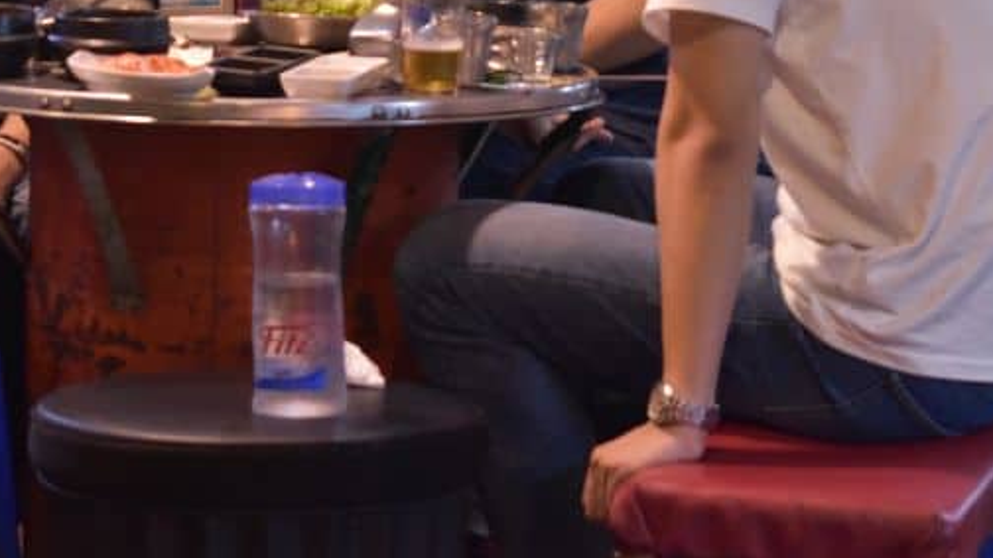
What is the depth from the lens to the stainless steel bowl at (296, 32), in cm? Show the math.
Edge pixels: (253, 27), (349, 34)
Actual size across the line of sight ≈ 14.8 cm
Size in the image = √((349 - 253)² + (34 - 27)²) = 96 px
Focal length ≈ 4230 px
Depth = focal length · actual size / size in the image = 4230 · 14.8 / 96 = 652.1 cm
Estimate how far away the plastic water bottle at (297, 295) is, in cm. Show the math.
Edge pixels: (295, 172), (299, 419)
Actual size across the line of sight ≈ 32.3 cm
Size in the image = √((299 - 295)² + (419 - 172)²) = 247 px
Depth = focal length · actual size / size in the image = 4230 · 32.3 / 247 = 553.2 cm
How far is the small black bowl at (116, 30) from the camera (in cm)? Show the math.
Edge pixels: (46, 30), (170, 30)
Actual size across the line of sight ≈ 18.3 cm
Size in the image = 170 - 46 = 124 px
Depth = focal length · actual size / size in the image = 4230 · 18.3 / 124 = 624.3 cm
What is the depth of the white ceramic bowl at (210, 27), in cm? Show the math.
Edge pixels: (169, 29), (252, 29)
Actual size across the line of sight ≈ 13.0 cm
Size in the image = 252 - 169 = 83 px
Depth = focal length · actual size / size in the image = 4230 · 13.0 / 83 = 662.5 cm
